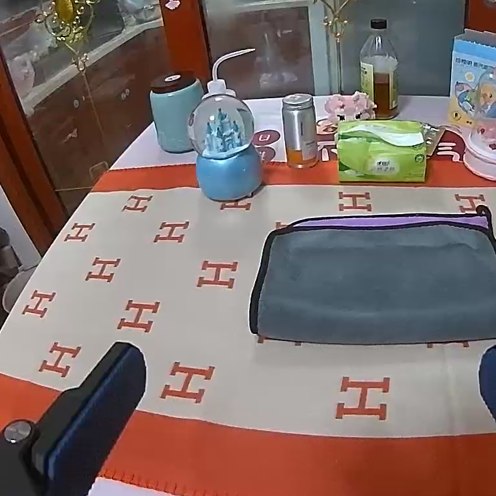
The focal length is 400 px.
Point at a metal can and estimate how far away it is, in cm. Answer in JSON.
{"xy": [297, 108], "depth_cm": 59.9}
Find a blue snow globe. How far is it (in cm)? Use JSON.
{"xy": [229, 172], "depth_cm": 56.6}
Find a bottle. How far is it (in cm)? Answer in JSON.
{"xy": [377, 55], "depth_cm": 70.3}
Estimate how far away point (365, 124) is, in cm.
61.2
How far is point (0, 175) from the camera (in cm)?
108.9
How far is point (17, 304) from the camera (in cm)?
46.5
